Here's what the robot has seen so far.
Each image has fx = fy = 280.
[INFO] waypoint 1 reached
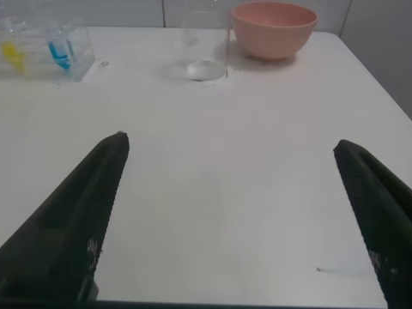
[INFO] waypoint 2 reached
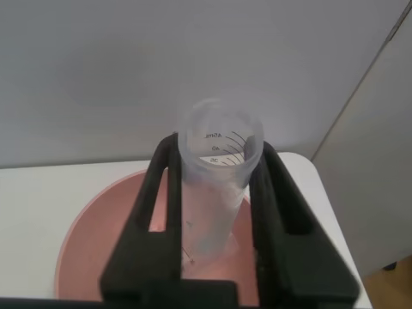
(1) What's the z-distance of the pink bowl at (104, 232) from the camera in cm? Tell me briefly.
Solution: Approximately 22.0 cm.
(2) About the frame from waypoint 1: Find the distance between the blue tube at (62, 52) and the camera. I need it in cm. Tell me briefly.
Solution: 42.4 cm or so.
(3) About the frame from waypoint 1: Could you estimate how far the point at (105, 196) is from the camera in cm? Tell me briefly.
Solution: The depth is 9.6 cm.
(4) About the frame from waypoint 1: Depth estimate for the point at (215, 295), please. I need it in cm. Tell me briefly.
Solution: That's 20.8 cm.
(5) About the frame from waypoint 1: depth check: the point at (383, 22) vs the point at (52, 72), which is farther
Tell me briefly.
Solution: The point at (383, 22) is the more distant one.
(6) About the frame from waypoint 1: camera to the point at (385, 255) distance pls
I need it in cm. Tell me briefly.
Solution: Depth: 8.4 cm.
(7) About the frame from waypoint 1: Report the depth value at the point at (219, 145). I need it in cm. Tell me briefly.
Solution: About 33.6 cm from the camera.
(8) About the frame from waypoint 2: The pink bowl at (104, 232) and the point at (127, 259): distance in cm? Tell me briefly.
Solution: The distance is about 16.6 cm.
